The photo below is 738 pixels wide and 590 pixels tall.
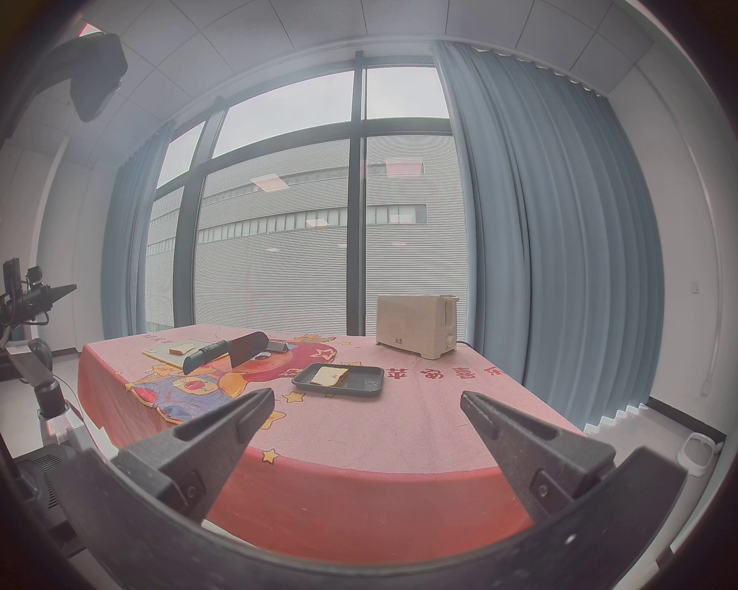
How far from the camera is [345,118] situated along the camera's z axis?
1087 mm

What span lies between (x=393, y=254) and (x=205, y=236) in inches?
58.38

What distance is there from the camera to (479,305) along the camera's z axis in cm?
84.1

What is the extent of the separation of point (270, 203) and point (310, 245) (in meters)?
0.451

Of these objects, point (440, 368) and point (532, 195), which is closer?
point (440, 368)

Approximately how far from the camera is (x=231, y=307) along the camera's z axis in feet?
4.124

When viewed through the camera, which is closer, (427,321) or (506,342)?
(427,321)

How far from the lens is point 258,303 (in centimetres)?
121.3

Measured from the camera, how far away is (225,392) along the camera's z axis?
27.9 cm

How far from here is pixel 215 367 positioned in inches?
14.79

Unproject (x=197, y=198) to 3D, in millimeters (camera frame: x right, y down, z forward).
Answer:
(-1464, -837, 1307)

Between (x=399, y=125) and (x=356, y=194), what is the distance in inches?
22.71

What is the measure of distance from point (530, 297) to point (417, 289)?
552mm

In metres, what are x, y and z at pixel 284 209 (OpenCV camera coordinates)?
(-0.533, -0.549, 1.172)

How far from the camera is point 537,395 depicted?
0.798 meters

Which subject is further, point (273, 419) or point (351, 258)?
point (351, 258)

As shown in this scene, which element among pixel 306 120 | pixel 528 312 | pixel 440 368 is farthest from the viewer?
pixel 306 120

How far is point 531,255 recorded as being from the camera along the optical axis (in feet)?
2.585

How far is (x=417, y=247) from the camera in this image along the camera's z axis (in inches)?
41.16

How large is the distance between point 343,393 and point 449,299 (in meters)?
0.347

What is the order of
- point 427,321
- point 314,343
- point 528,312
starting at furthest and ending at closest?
point 528,312
point 314,343
point 427,321

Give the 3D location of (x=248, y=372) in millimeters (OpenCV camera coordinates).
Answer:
(-252, 164, 371)

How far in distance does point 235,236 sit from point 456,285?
1482mm
